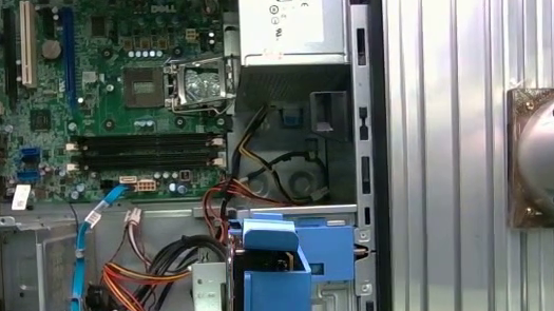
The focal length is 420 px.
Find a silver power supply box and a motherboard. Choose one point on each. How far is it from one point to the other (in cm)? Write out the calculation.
Silver power supply box: at (293, 15), depth ≈ 30.3 cm
Motherboard: at (90, 46), depth ≈ 43.6 cm
Difference across the image ≈ 19.7 cm
Depth difference = 43.6 - 30.3 = 13.3 cm
Straight-line distance = sqrt(difference across the image^2 + depth difference^2) = sqrt(19.7^2 + 13.3^2) = 23.8 cm
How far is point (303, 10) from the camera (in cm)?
30.3
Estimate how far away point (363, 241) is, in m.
0.298
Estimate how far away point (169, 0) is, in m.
0.437
